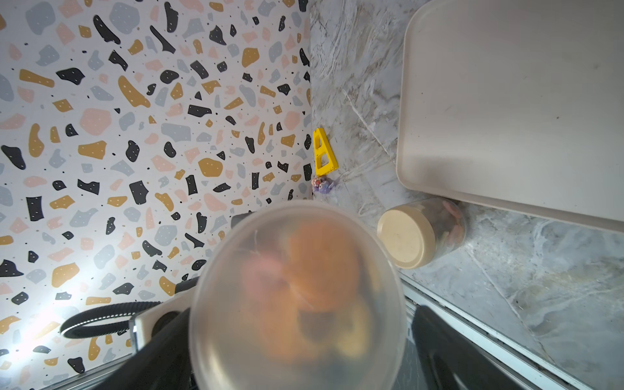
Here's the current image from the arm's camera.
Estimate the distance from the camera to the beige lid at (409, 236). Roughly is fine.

0.29 m.

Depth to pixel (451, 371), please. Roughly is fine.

0.07 m.

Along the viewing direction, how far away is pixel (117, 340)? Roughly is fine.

0.60 m.

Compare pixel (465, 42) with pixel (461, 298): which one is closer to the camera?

Pixel (465, 42).

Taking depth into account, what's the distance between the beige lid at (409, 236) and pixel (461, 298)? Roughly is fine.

0.17 m.

